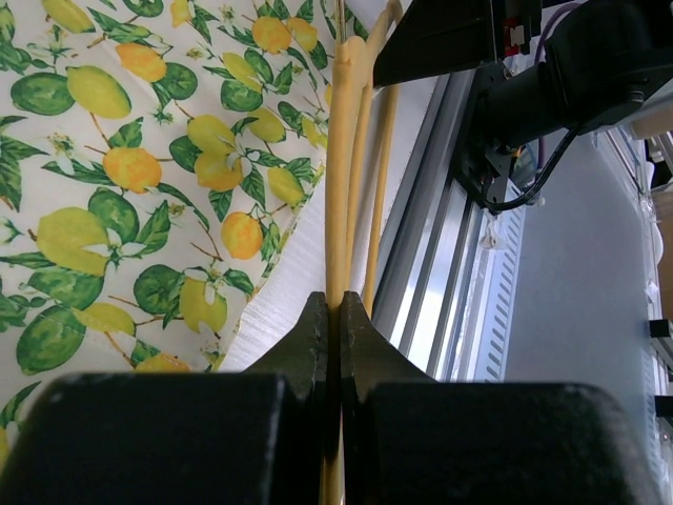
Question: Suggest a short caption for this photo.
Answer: Gripper holding a tan strip beside fruit-print fabric

Question: When you look at this picture and think about how far things are from the camera, which would you say is nearer, the spot at pixel (309, 366) or the point at pixel (138, 179)?
Answer: Between the spot at pixel (309, 366) and the point at pixel (138, 179), the lens is nearest to the spot at pixel (309, 366).

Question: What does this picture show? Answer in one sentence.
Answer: A black robot gripper pinches a long tan strip beside a cloth printed with lemons, oranges and green leaves, with metal rails and black robotic equipment on the right.

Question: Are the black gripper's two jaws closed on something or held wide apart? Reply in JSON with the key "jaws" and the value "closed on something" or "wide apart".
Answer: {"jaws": "closed on something"}

